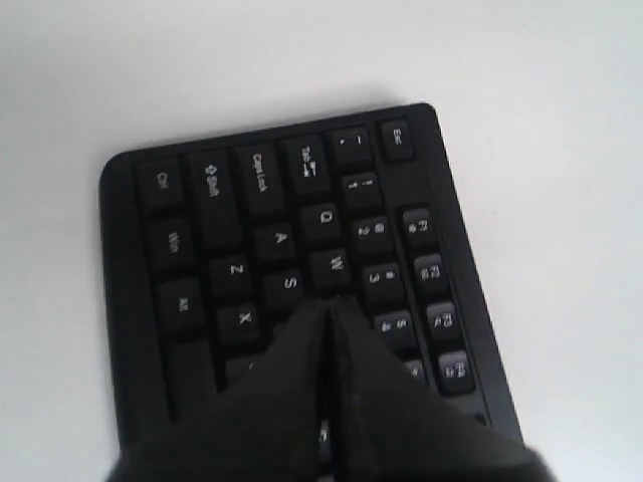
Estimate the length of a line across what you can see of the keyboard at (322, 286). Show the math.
Real size: about 14.6 cm
Edge pixels: (106, 308), (475, 271)
Size in the image = sqrt((475 - 106)^2 + (308 - 271)^2) = 371 px
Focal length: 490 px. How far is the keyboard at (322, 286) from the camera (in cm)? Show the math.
Distance = focal length * real size / size in the image = 490 * 14.6 / 371 = 19.3 cm
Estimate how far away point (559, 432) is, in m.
0.213
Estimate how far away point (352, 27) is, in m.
0.238
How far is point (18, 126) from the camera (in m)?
0.214
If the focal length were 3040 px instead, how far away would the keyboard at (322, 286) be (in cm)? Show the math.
Distance = focal length * real size / size in the image = 3040 * 14.6 / 371 = 119.6 cm
